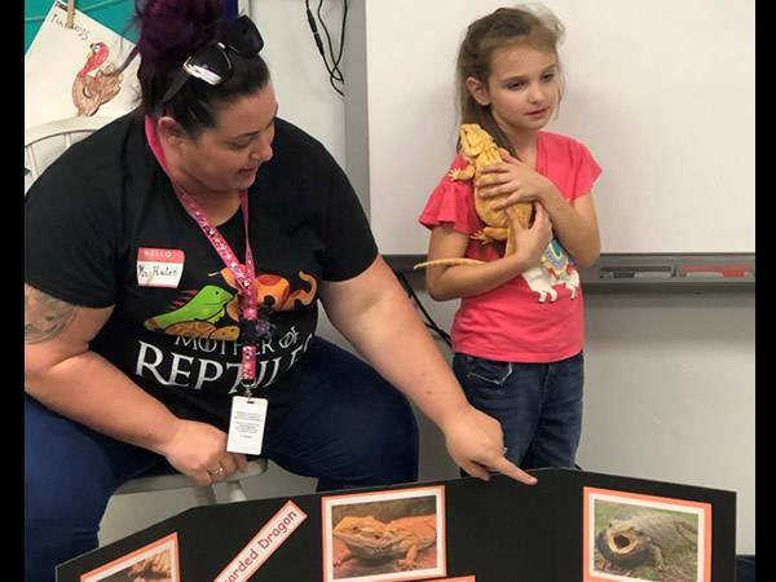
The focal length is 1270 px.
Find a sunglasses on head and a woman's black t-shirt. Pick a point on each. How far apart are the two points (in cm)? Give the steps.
Sunglasses on head: at (219, 56), depth ≈ 185.0 cm
Woman's black t-shirt: at (180, 269), depth ≈ 196.6 cm
Difference in the image plane ≈ 31.7 cm
Depth difference = 196.6 − 185.0 = 11.6 cm
Distance = √(difference in the image plane² + depth difference²) = √(31.7² + 11.6²) = 33.8 cm
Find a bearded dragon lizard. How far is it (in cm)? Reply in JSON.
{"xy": [484, 206], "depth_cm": 219.7}
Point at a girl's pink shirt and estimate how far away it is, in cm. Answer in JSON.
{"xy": [515, 298], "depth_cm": 222.5}
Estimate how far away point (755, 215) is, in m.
2.428
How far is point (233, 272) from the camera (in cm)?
199.7
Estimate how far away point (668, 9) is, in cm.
236.8
